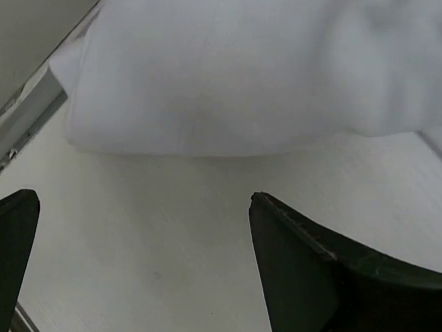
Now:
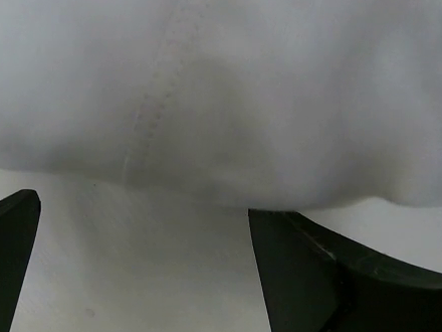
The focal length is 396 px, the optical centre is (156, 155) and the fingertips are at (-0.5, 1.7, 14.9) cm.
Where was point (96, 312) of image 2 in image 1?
[162, 275]
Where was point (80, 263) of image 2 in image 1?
[148, 231]
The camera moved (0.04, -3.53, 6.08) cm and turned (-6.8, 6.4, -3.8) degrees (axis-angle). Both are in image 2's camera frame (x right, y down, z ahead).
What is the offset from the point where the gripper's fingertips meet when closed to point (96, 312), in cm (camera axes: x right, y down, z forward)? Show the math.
Match in image 1: (162, 275)
Lens distortion: small
Without the rotation = (162, 275) rotated by (6.8, -6.4, 3.8) degrees = (112, 224)
Shift in y = 224 - 312 = -88 px
Pixels from centre = 224 - 155 = 69 px
Depth = (focal length * move down - pixels from centre * move ahead) / shift = (396 * (-3.53) - 69 * 6.08) / (-88) = (-1397.88 - 419.52) / (-88) = -1817.4 / (-88) = 20.7 cm
Right of the camera = (x - centre x) * depth / focal length = (96 - 156) * 20.7 / 396 = -3.1 cm
Down from the camera = (y - centre y) * depth / focal length = (312 - 155) * 20.7 / 396 = 8.2 cm
Offset = (right, down, depth) - fingertips = (-3.1, 8.2, 20.7) - (-0.5, 1.7, 14.9) = (-2.6, 6.5, 5.8) cm
Between the fingers? no
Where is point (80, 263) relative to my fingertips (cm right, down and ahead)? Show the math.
Match in image 1: (148, 231)
Lens distortion: small
Without the rotation = (148, 231) rotated by (6.8, -6.4, 3.8) degrees = (100, 181)
Shift in y = 181 - 263 = -82 px
Pixels from centre = 181 - 155 = 26 px
Depth = (focal length * move down - pixels from centre * move ahead) / shift = (396 * (-3.53) - 26 * 6.08) / (-82) = (-1397.88 - 158.08) / (-82) = -1555.96 / (-82) = 19.0 cm
Right of the camera = (x - centre x) * depth / focal length = (80 - 156) * 19.0 / 396 = -3.6 cm
Down from the camera = (y - centre y) * depth / focal length = (263 - 155) * 19.0 / 396 = 5.2 cm
Offset = (right, down, depth) - fingertips = (-3.6, 5.2, 19.0) - (-0.5, 1.7, 14.9) = (-3.1, 3.5, 4.1) cm
Between the fingers? no
